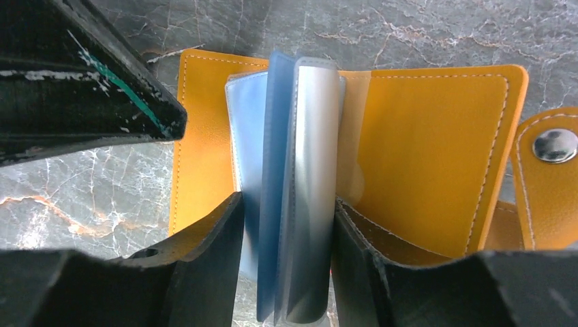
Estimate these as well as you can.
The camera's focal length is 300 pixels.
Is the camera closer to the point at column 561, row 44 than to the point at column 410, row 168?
No.
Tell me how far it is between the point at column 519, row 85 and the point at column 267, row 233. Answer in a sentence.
The segment joining the point at column 519, row 85 and the point at column 267, row 233 has a length of 94 mm.
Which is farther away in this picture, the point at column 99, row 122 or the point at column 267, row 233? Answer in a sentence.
In terms of distance to the camera, between the point at column 99, row 122 and the point at column 267, row 233 the larger belongs to the point at column 267, row 233.
